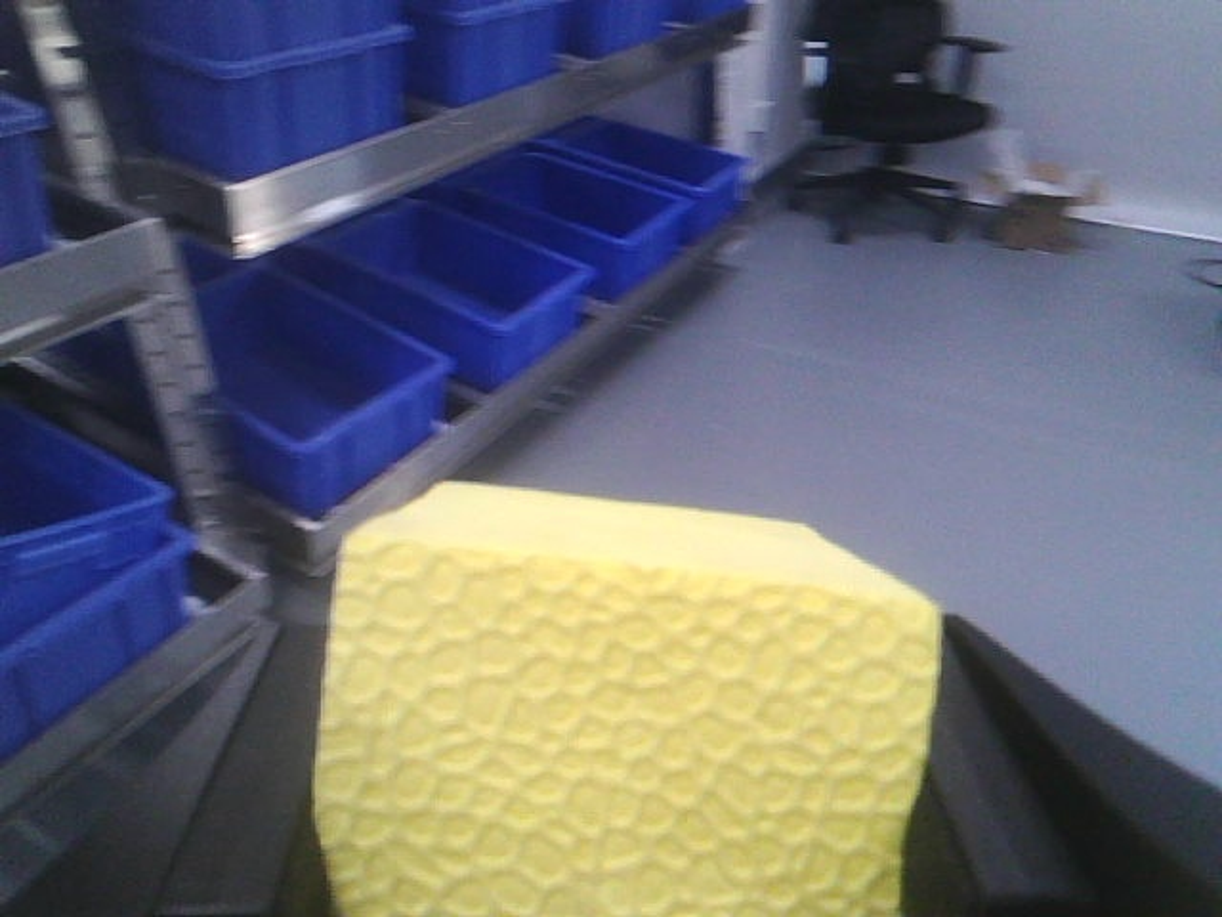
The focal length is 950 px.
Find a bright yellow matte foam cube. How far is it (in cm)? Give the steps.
Position in the image: (600, 707)
Edges: (325, 692), (926, 753)
Apparent size = sqrt((926 - 325)**2 + (753 - 692)**2) = 604 px
True size ~ 5.5 cm
Distance = focal length * true size / apparent size = 950 * 5.5 / 604 = 8.7 cm
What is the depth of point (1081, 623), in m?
1.602
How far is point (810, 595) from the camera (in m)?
0.084
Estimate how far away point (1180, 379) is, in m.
2.348
